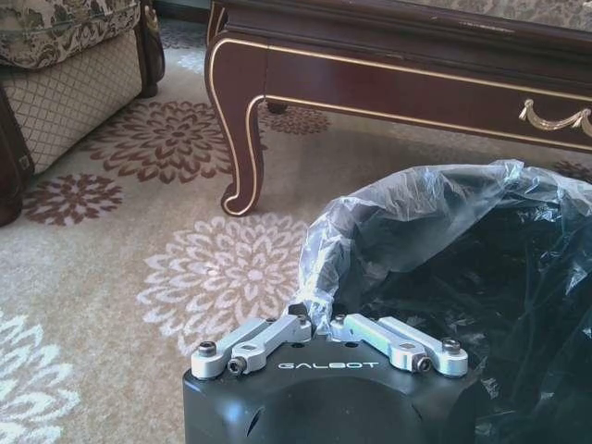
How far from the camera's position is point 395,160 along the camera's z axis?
4.167 feet

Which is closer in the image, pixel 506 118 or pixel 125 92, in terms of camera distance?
pixel 506 118

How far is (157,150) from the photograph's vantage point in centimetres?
111.6

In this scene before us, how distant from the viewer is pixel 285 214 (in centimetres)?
94.8

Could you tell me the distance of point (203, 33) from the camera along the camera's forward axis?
2.27 m

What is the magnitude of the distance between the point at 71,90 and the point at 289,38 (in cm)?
63.4

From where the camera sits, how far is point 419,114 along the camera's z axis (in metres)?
0.71

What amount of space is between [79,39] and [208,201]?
18.77 inches

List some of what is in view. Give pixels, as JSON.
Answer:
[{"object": "crinkly clear bag", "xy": [408, 207]}]

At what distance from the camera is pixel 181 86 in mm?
1542

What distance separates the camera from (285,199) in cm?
100.0

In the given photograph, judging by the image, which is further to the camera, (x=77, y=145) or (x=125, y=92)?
(x=125, y=92)

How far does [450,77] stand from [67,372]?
821 millimetres

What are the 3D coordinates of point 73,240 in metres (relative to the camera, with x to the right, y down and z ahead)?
(-0.481, 0.030, 0.782)

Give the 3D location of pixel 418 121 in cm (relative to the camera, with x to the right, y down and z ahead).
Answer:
(24.2, -20.9, 72.1)

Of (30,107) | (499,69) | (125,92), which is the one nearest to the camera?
(499,69)

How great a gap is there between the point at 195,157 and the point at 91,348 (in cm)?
65.7

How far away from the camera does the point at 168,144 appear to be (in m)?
1.15
